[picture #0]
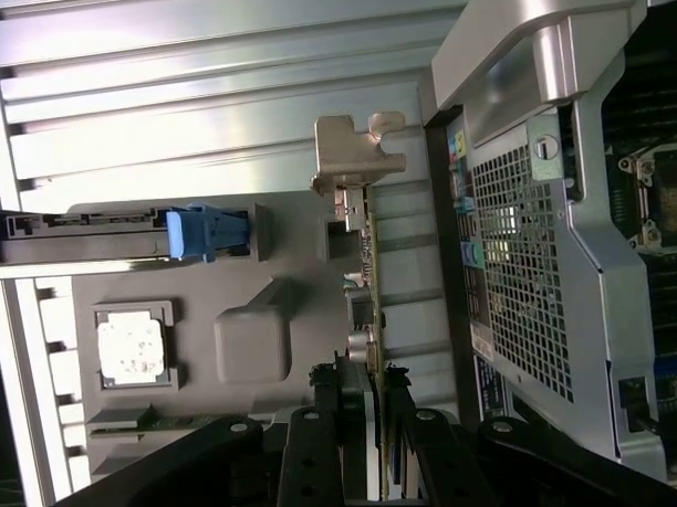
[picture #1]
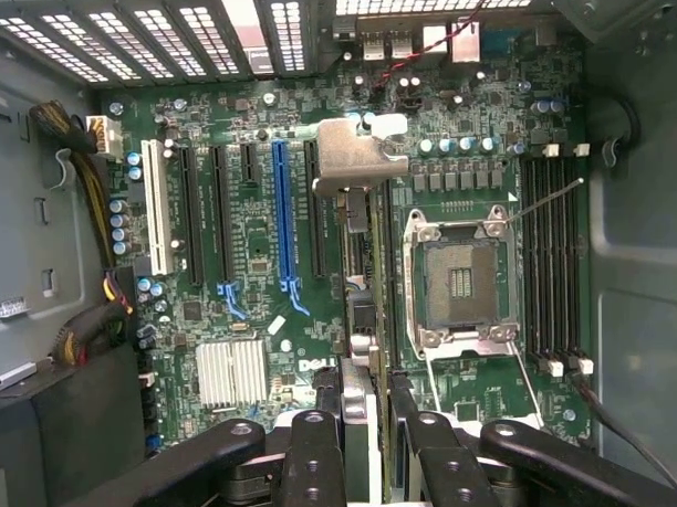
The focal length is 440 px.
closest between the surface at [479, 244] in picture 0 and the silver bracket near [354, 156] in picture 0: silver bracket near [354, 156] in picture 0
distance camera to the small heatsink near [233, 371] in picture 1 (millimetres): 286
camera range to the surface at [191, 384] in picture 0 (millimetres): 313
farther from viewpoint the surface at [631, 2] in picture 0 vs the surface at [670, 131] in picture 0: surface at [670, 131] in picture 0
